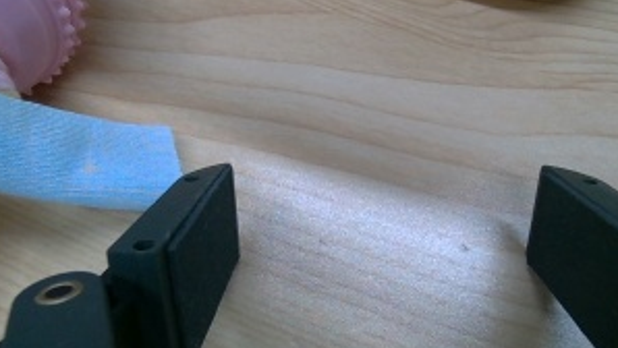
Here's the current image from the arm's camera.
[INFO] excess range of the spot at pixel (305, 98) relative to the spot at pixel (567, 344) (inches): 1.5
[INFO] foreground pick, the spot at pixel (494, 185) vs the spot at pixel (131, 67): spot at pixel (494, 185)
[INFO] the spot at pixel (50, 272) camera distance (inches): 4.2
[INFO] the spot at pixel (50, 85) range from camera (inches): 5.3
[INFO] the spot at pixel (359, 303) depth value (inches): 3.8
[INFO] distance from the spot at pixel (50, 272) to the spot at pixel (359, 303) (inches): 2.8
